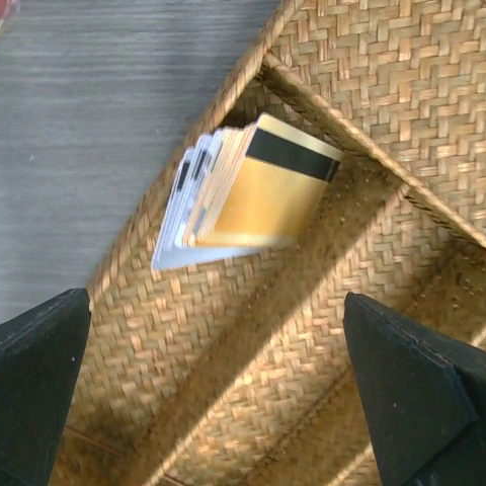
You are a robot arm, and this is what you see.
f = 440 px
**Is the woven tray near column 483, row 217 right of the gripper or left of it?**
Right, judging by the image.

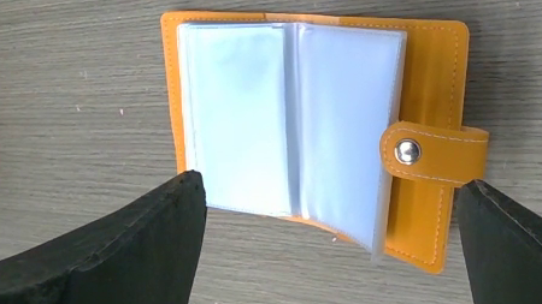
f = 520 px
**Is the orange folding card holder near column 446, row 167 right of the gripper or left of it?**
Right, judging by the image.

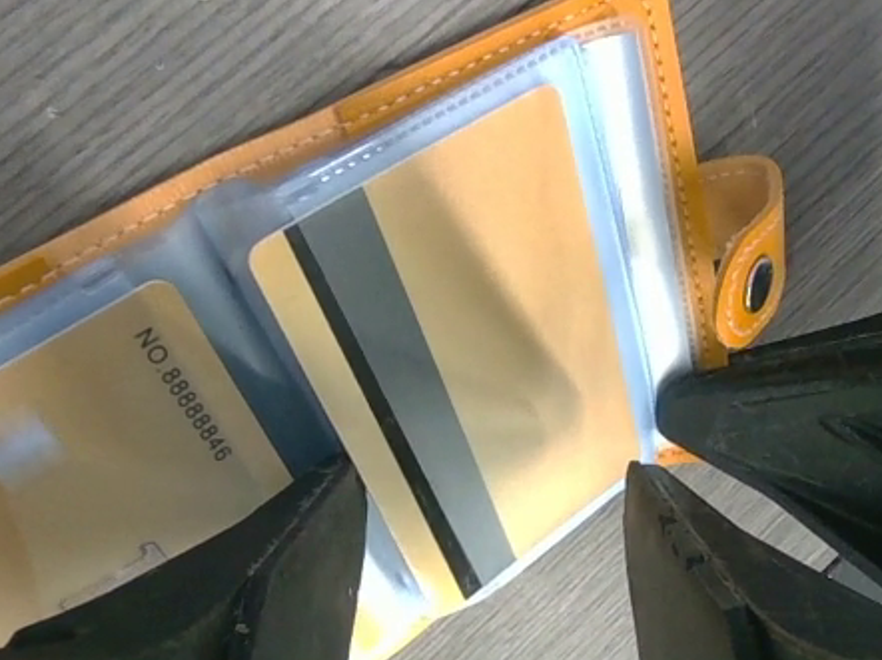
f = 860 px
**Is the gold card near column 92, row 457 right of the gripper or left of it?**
Left, judging by the image.

